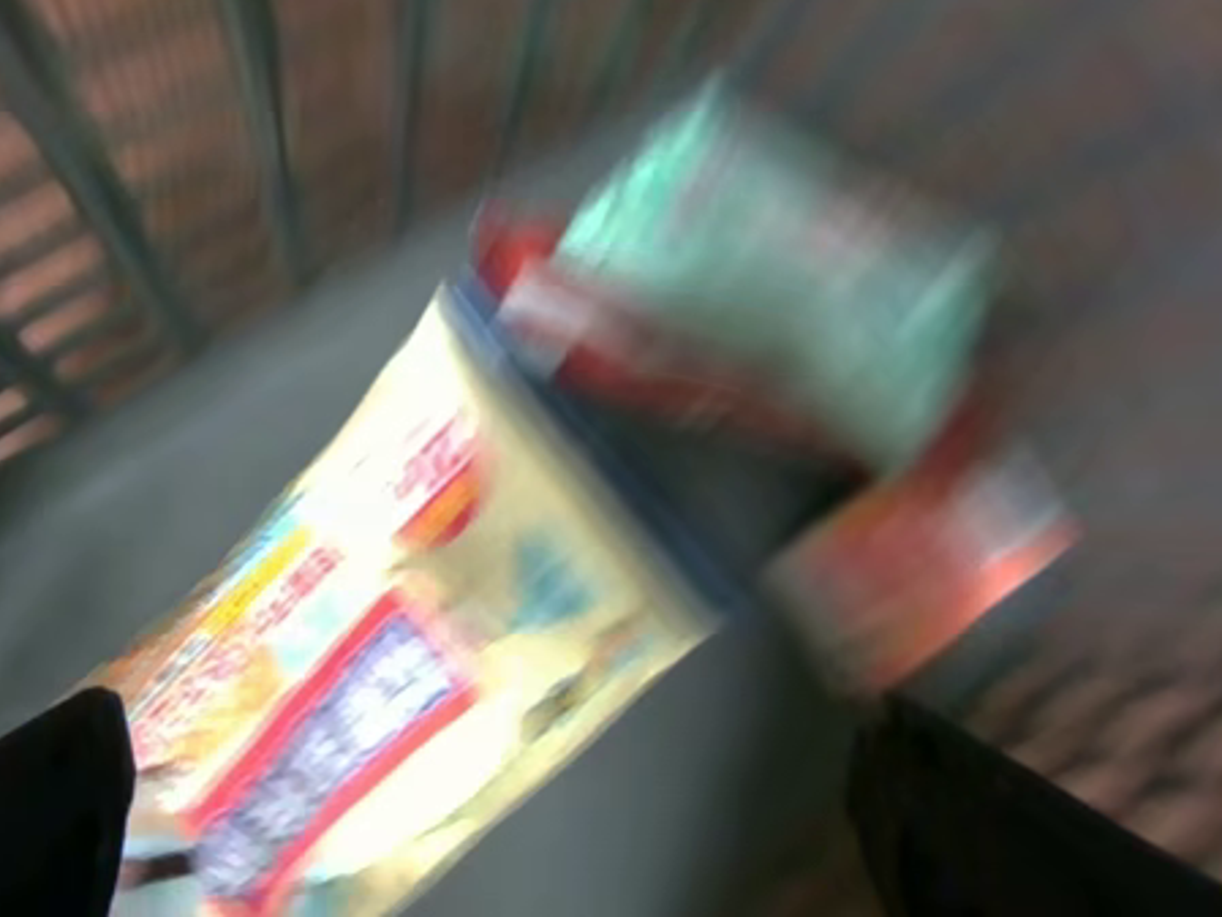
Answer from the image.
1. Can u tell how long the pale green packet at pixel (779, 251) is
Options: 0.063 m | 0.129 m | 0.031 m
0.129 m
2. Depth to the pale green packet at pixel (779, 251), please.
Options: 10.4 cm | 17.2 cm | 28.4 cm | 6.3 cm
28.4 cm
